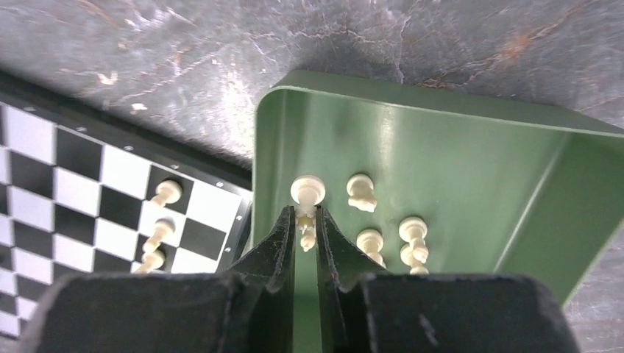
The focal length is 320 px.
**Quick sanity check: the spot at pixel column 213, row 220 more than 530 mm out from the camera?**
no

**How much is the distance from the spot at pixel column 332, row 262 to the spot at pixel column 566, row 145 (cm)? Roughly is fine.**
Somewhere around 19 cm.

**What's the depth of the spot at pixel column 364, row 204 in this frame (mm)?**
Around 193 mm.

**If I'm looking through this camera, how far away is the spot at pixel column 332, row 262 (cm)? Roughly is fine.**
It's about 8 cm away.

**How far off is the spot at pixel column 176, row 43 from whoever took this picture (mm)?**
The camera is 189 mm from the spot at pixel column 176, row 43.

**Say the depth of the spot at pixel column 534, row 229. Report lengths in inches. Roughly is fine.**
8 in, roughly.

